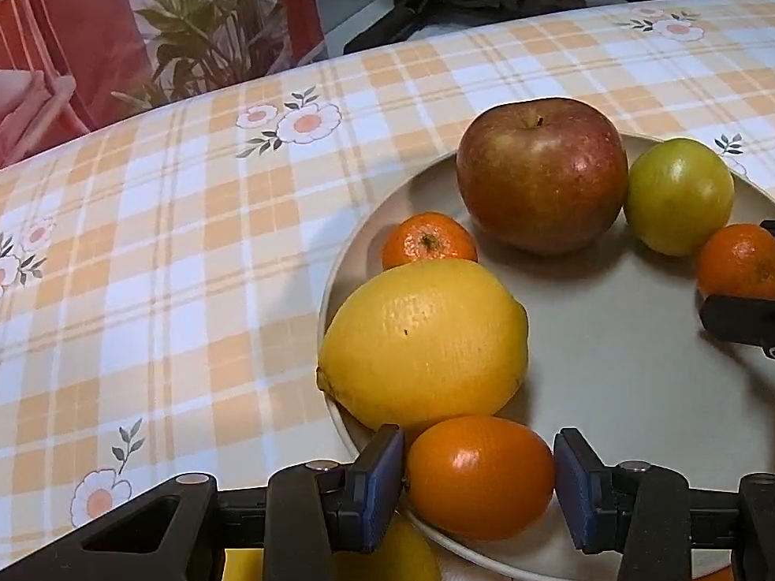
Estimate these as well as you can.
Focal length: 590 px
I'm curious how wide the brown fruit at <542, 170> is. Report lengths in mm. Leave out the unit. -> 65
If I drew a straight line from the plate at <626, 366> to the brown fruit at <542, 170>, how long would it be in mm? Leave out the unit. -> 78
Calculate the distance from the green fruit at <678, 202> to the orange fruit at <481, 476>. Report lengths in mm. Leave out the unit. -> 134
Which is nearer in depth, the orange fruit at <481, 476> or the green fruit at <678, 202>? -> orange fruit
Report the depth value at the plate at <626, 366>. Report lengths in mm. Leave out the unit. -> 213
